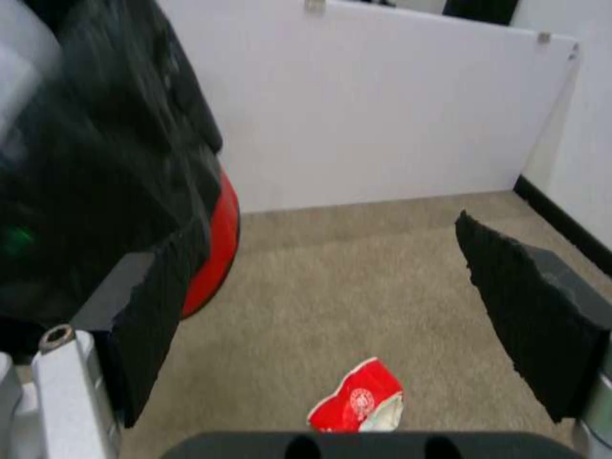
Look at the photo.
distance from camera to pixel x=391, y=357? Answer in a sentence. The camera sees pixel x=391, y=357 at a depth of 24.3 in.
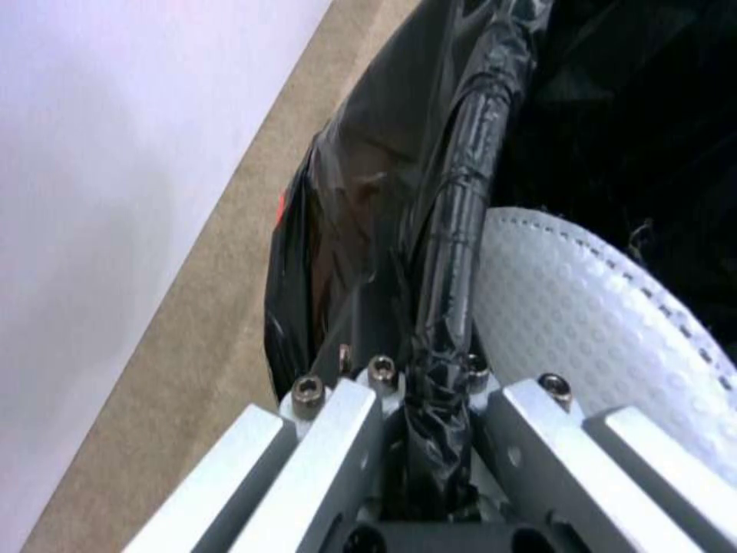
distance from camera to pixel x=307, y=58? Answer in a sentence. The camera sees pixel x=307, y=58 at a depth of 33.3 in.
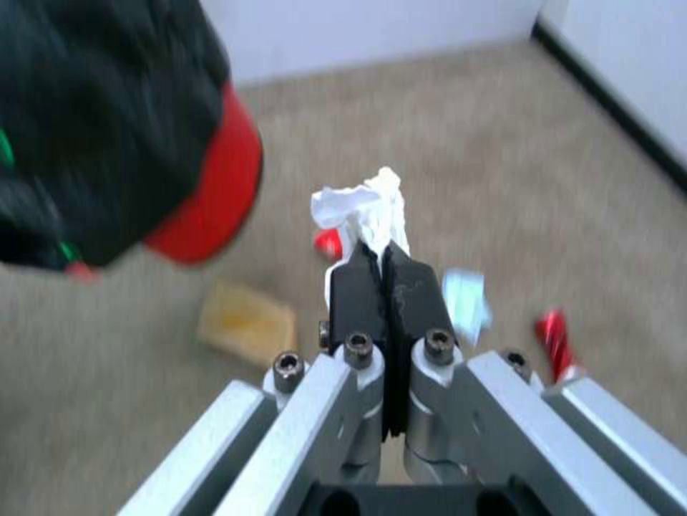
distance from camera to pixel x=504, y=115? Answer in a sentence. The camera sees pixel x=504, y=115 at a depth of 41.8 in.
